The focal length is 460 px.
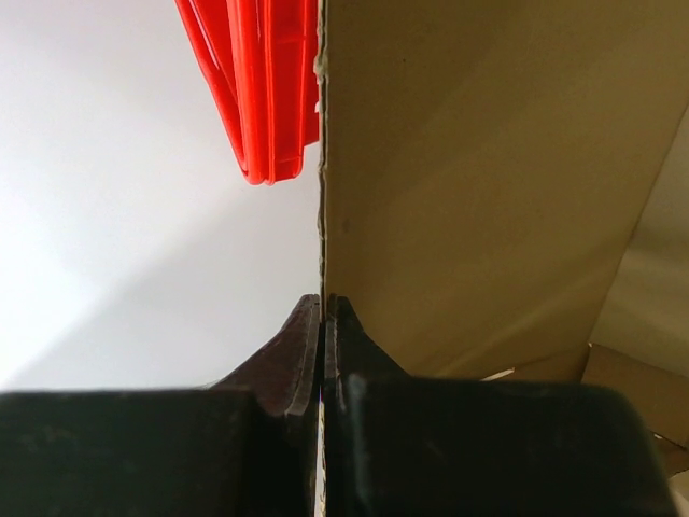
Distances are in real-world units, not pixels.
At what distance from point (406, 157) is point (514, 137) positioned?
0.047 meters

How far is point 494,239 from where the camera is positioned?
19.4 cm

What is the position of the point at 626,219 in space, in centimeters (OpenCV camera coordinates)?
(14.4, -2.0, 24.2)

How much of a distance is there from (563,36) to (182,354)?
74.8 cm

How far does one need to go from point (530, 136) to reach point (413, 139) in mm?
53

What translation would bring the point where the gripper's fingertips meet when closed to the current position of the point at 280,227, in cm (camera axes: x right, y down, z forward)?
(-7.8, -6.1, 50.3)

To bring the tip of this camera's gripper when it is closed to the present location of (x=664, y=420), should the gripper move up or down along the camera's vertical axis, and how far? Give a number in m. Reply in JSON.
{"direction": "down", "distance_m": 0.076}

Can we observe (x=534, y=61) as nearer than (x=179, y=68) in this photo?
Yes

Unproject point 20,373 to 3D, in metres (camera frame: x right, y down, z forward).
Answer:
(-0.479, 0.170, 0.657)

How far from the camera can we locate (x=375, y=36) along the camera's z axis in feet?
0.402

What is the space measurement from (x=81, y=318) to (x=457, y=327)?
592 millimetres

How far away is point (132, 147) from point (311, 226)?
27.1cm

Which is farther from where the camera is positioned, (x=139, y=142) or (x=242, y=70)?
(x=139, y=142)

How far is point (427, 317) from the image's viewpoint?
19.6 cm

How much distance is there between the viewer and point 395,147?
145mm

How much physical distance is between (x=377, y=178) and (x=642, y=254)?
0.192m

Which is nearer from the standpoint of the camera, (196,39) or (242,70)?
(242,70)

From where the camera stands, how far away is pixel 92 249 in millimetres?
557

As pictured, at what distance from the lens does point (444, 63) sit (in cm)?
13.9

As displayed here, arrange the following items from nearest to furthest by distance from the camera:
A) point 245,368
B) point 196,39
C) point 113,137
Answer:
point 245,368
point 196,39
point 113,137

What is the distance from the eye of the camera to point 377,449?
0.032m

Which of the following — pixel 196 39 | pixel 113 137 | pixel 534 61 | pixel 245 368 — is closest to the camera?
pixel 245 368

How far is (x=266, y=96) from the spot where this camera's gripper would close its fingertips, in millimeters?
81

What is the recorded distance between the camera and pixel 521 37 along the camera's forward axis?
5.84 inches

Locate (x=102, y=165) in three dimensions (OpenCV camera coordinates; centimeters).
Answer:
(-26.3, -10.1, 48.7)

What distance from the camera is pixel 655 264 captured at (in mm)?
261

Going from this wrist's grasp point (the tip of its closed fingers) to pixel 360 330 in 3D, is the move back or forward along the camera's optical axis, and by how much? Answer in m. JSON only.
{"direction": "back", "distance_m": 0.036}
